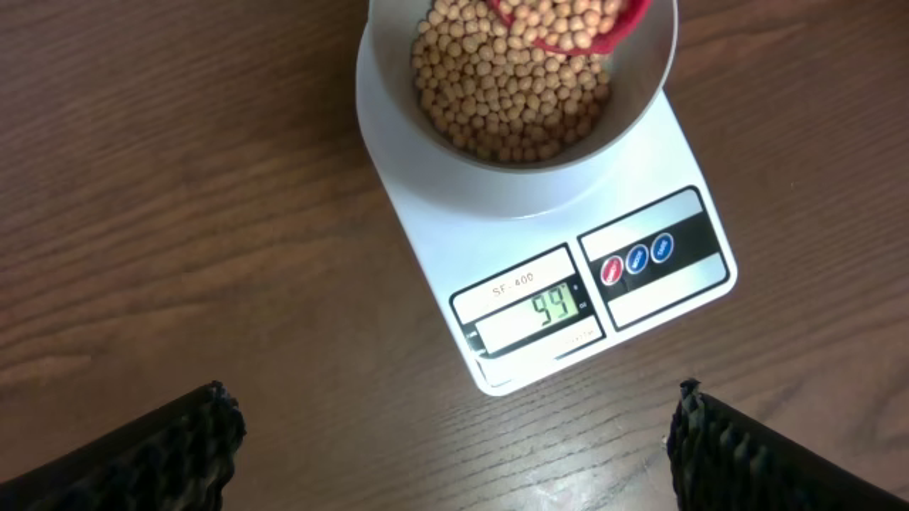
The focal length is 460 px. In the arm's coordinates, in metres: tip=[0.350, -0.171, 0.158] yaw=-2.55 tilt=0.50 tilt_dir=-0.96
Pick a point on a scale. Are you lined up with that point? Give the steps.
Scale: at (573, 254)
Going straight down, the gripper lands at: (458, 334)
Offset right in the image ≈ 0.060 m
Offset up in the image ≈ 0.042 m
Image right, in the arm's axes = (cos(yaw), sin(yaw)) = (cos(-2.55), sin(-2.55)) = (-0.830, -0.558)
Image up, in the arm's axes = (-sin(yaw), cos(yaw)) = (0.558, -0.830)
Move = offset right · image right + offset up · image up = 0.060 · (-0.830, -0.558) + 0.042 · (0.558, -0.830) = (-0.026, -0.068) m
Goal = tip + move = (0.350, -0.171) + (-0.026, -0.068) = (0.324, -0.239) m
Length of the move = √((-0.026)² + (-0.068)²) = 0.073 m
Lined up (within 0.02 m)? 0.073 ≥ 0.02, so no
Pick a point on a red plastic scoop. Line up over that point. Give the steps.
Red plastic scoop: at (607, 40)
Going straight down, the gripper lands at: (458, 334)
Offset right in the image ≈ 0.065 m
Offset up in the image ≈ 0.136 m
Image right, in the arm's axes = (cos(yaw), sin(yaw)) = (cos(-2.55), sin(-2.55)) = (-0.830, -0.558)
Image up, in the arm's axes = (-sin(yaw), cos(yaw)) = (0.558, -0.830)
Move = offset right · image right + offset up · image up = 0.065 · (-0.830, -0.558) + 0.136 · (0.558, -0.830) = (0.022, -0.149) m
Goal = tip + move = (0.350, -0.171) + (0.022, -0.149) = (0.372, -0.320) m
Length of the move = √(0.022² + (-0.149)²) = 0.151 m
Lined up before moving (within 0.02 m)? 0.151 ≥ 0.02, so no
